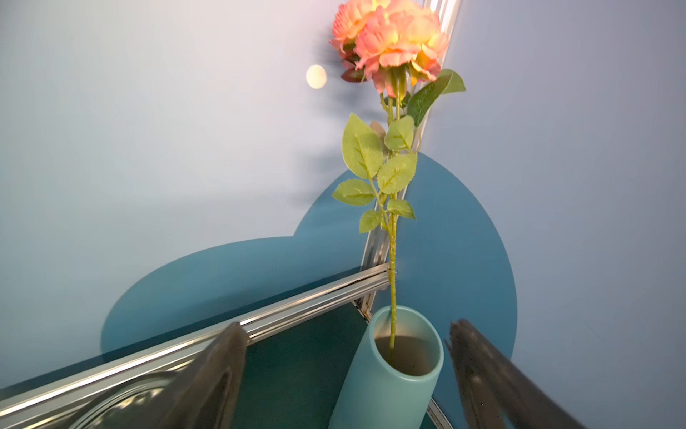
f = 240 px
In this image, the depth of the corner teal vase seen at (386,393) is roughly 21 cm.
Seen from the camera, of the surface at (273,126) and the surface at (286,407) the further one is the surface at (286,407).
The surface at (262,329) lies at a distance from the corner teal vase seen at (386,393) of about 24 cm.
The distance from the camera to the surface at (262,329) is 38 cm.
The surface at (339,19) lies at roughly 23 cm from the camera.
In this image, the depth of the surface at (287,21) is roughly 25 cm.
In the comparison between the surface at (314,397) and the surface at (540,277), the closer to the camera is the surface at (540,277).
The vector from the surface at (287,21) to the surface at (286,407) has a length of 47 cm.
